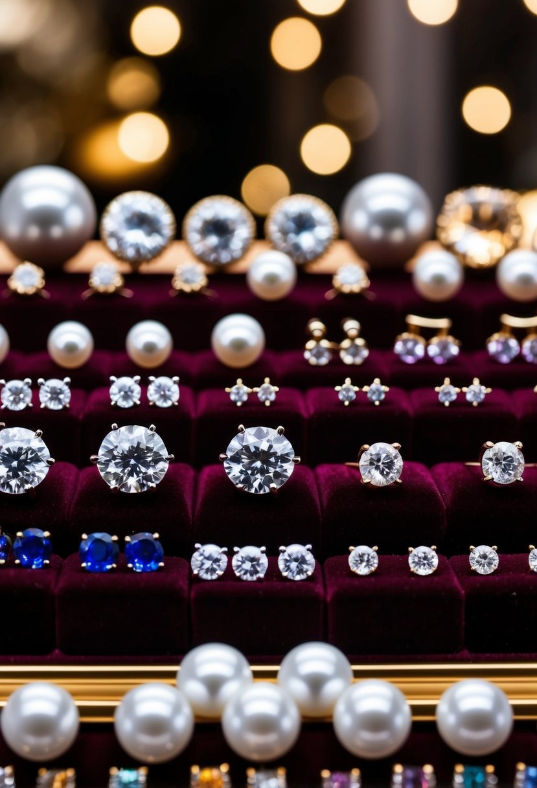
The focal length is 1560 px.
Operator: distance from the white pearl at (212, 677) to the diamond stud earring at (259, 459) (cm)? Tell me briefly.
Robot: The distance is about 2.8 centimetres.
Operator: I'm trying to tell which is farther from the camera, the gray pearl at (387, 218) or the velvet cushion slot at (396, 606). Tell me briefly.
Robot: The gray pearl is deeper.
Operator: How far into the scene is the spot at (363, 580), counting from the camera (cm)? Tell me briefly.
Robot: The spot at (363, 580) sits about 17.9 centimetres away.
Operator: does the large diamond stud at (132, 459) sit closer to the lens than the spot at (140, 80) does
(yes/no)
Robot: yes
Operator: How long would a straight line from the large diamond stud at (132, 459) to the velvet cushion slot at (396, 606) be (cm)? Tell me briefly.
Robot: It's about 3.5 centimetres.
